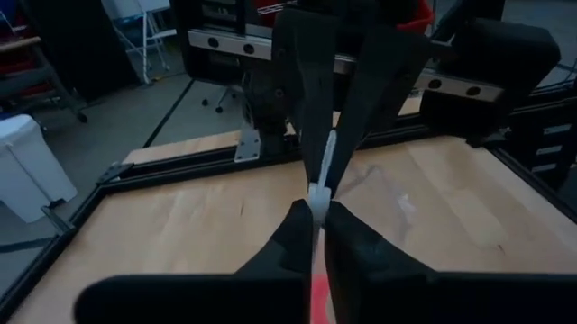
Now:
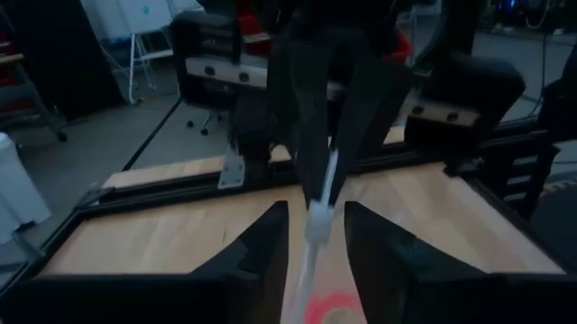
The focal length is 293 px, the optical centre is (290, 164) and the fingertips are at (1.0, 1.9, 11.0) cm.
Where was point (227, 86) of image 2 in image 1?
[238, 60]
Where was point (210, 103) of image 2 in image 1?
[216, 77]
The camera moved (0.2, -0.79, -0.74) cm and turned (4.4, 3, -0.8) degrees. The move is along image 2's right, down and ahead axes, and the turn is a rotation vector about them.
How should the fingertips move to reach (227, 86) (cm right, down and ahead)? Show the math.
In image 1: (238, 60)
Lens distortion: too large to triangulate
Depth by eye ~ 18.3 cm
Right of the camera = (x - centre x) * depth / focal length = (227 - 290) * 18.3 / 293 = -3.9 cm
Down from the camera = (y - centre y) * depth / focal length = (86 - 164) * 18.3 / 293 = -4.9 cm
Offset = (right, down, depth) - fingertips = (-3.9, -4.9, 18.3) - (1.0, 1.9, 11.0) = (-4.9, -6.8, 7.3) cm
Would the fingertips close on that exact spot? no
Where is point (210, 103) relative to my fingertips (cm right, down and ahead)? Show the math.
In image 1: (216, 77)
Lens distortion: small
With the camera's turn undone = (216, 77) rotated by (-4.4, -3, 0.8) degrees = (202, 99)
Disparity in x = 202 - 210 = -8 px, too small to triangulate
Depth by eye ~ 18.6 cm
Right of the camera = (x - centre x) * depth / focal length = (210 - 290) * 18.6 / 293 = -5.1 cm
Down from the camera = (y - centre y) * depth / focal length = (103 - 164) * 18.6 / 293 = -3.9 cm
Offset = (right, down, depth) - fingertips = (-5.1, -3.9, 18.6) - (1.0, 1.9, 11.0) = (-6.1, -5.8, 7.6) cm
Would the fingertips close on that exact spot? no
